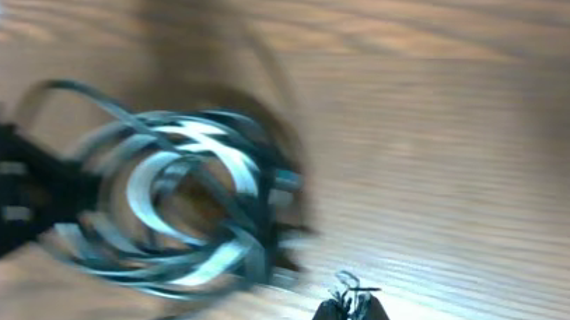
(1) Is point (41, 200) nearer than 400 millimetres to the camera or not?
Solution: yes
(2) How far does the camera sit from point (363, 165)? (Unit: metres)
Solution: 0.259 metres.
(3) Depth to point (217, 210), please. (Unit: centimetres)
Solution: Point (217, 210) sits about 29.4 centimetres away.
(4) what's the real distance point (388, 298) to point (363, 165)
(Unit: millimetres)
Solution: Roughly 75 millimetres.
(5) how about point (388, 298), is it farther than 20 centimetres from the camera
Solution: yes
